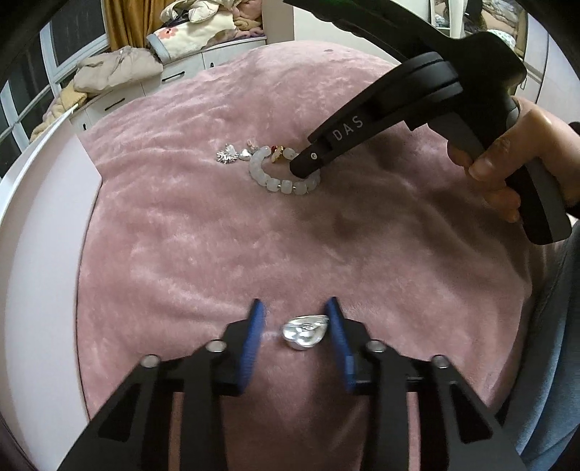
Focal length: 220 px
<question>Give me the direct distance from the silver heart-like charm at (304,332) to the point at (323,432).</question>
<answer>5.5 cm.</answer>
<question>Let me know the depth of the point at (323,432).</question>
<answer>8.1 cm.</answer>
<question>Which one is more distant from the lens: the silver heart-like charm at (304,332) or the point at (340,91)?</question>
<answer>The point at (340,91).</answer>
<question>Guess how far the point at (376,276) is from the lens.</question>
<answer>12.6 cm.</answer>
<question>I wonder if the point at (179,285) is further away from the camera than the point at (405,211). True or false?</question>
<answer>False.</answer>
